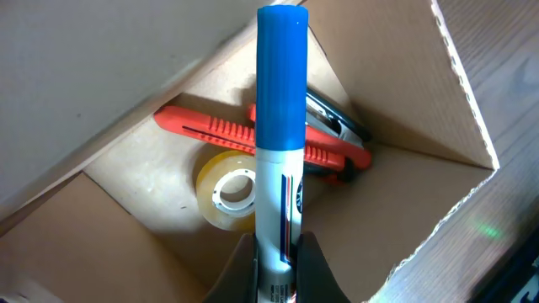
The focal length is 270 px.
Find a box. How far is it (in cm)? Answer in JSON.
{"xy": [386, 70], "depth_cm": 16.5}
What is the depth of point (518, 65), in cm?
27.9
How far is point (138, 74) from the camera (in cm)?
9.5
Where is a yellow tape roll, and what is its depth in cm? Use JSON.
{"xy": [229, 215], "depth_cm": 19.4}
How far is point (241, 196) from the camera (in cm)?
21.0
